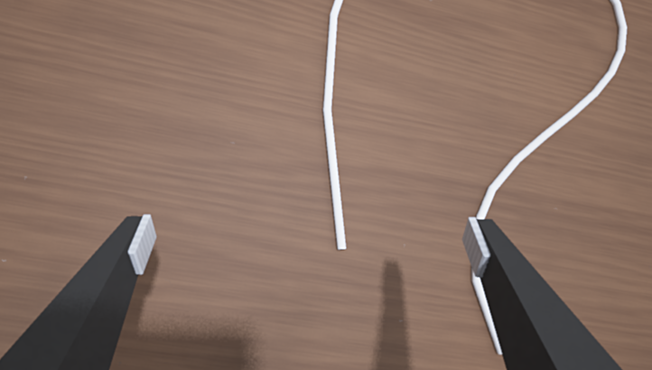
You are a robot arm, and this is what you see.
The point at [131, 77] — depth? 0.191 m
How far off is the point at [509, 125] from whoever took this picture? 0.232 m
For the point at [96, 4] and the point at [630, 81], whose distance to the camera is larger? the point at [630, 81]
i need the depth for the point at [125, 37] 0.194 m
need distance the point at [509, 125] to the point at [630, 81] 0.083 m
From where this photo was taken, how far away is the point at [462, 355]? 0.203 m
